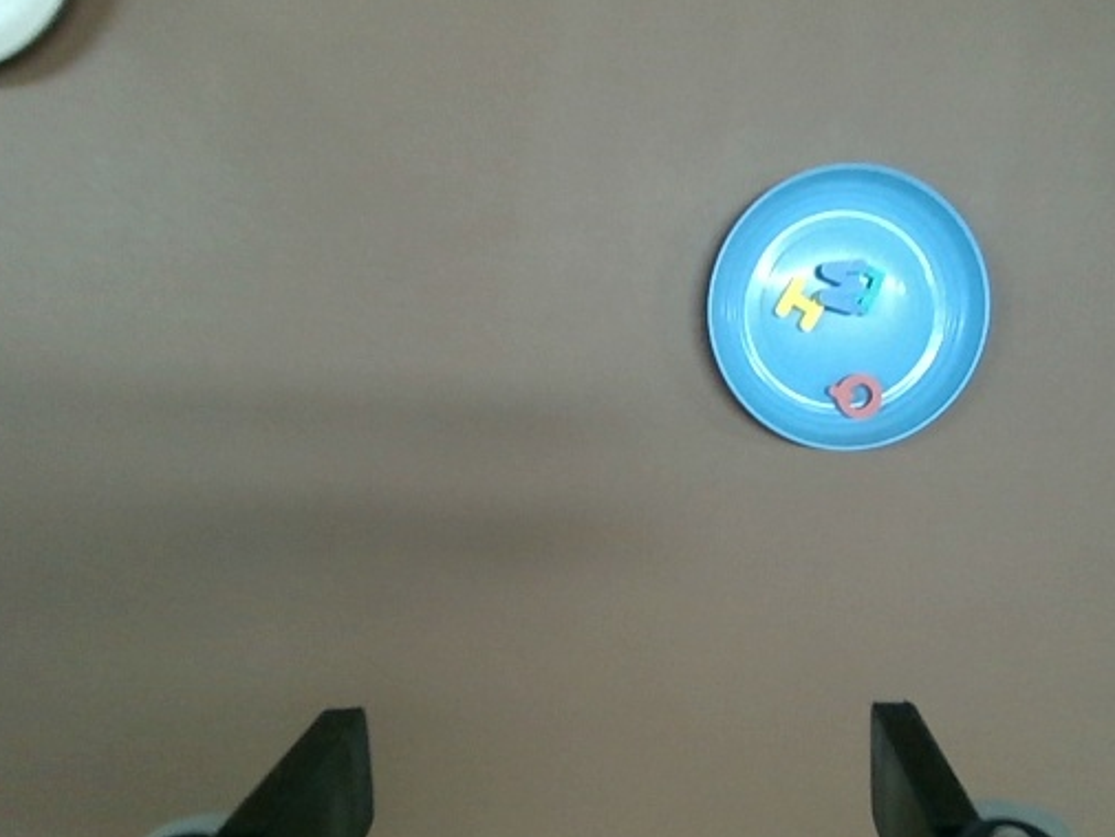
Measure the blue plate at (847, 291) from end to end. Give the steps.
Actual size ≈ 19.7 cm
Endpoints: (848, 166), (848, 450)
Size in the image = 450 − 166 = 284 px
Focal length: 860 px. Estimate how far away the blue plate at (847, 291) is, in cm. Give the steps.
Depth = focal length × actual size ÷ size in the image = 860 × 19.7 ÷ 284 = 59.7 cm
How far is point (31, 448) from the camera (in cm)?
60.0
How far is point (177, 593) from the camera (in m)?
0.617
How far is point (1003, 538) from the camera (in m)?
0.639
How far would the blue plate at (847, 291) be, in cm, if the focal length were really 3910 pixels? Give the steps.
Depth = focal length × actual size ÷ size in the image = 3910 × 19.7 ÷ 284 = 271.2 cm
